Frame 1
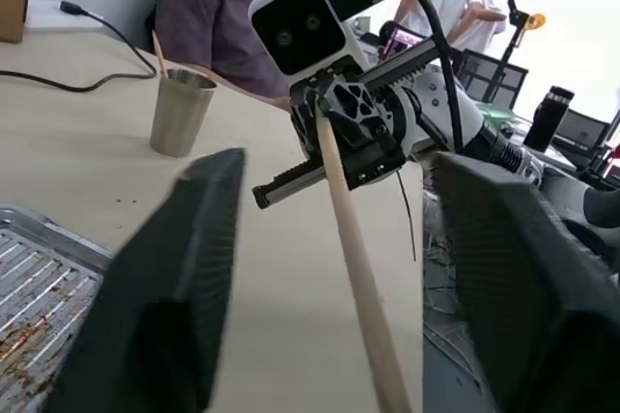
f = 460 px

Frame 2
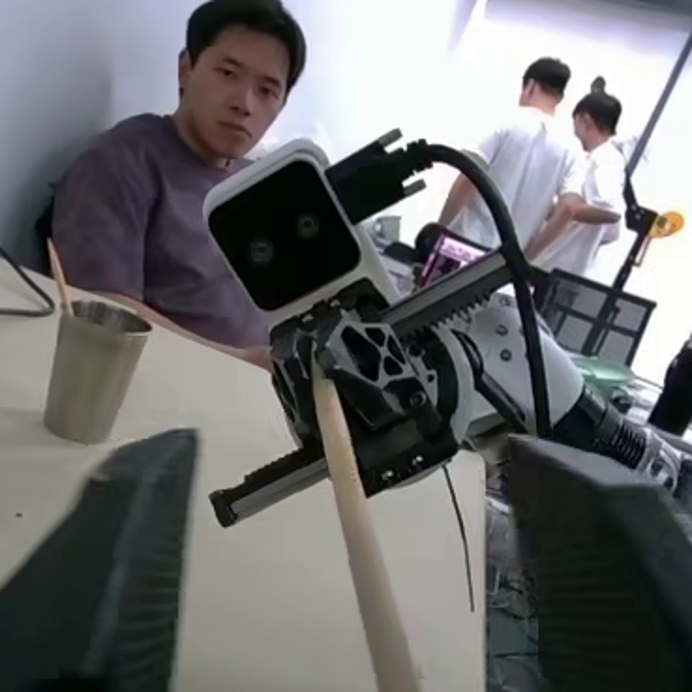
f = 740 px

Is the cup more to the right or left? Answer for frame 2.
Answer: left
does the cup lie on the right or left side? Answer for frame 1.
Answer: left
